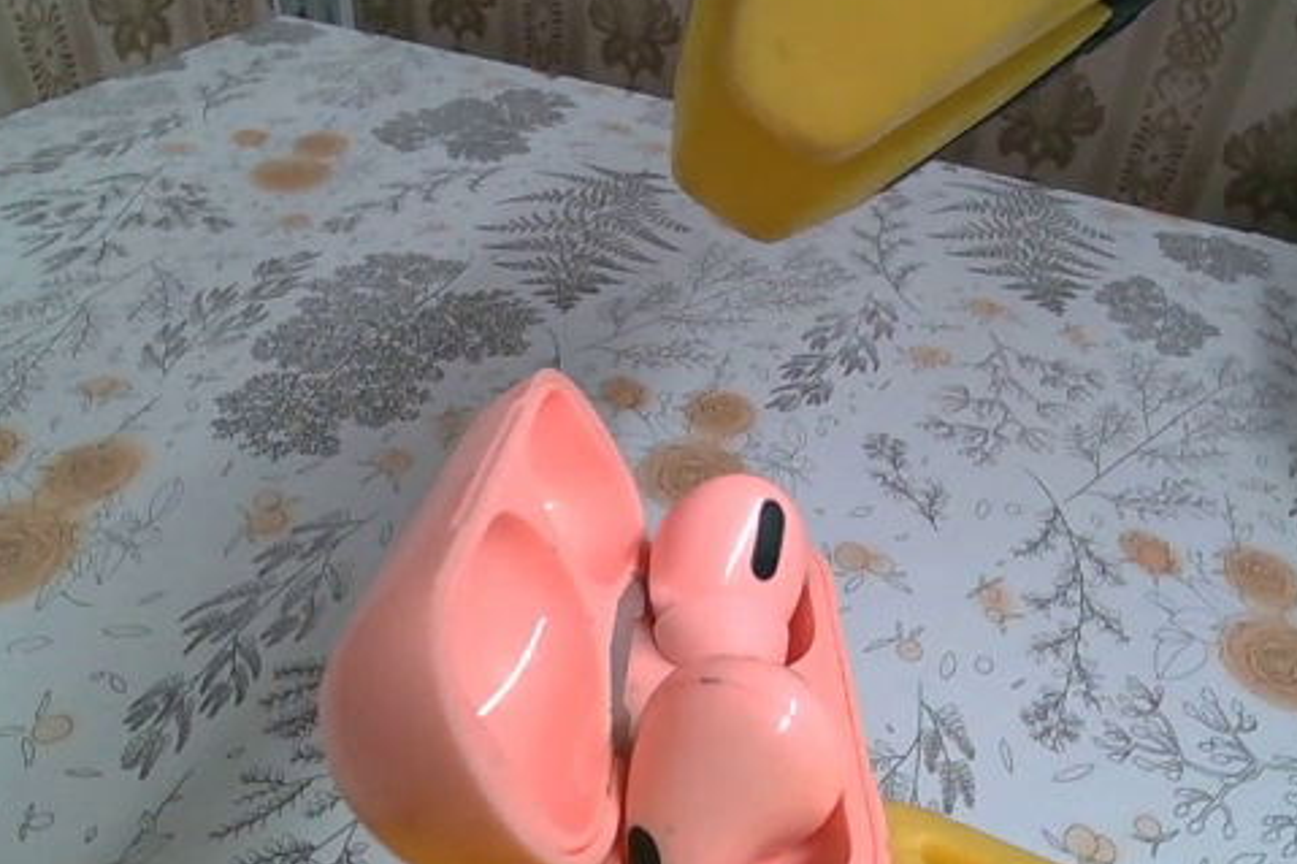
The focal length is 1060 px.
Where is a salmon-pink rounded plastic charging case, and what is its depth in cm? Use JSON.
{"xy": [467, 713], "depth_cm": 5.8}
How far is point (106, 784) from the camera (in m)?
0.263
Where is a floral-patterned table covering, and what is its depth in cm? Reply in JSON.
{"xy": [177, 326], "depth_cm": 42.4}
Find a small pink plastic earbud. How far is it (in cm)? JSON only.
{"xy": [737, 754], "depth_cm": 6.8}
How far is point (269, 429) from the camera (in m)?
0.378
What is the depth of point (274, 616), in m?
0.311
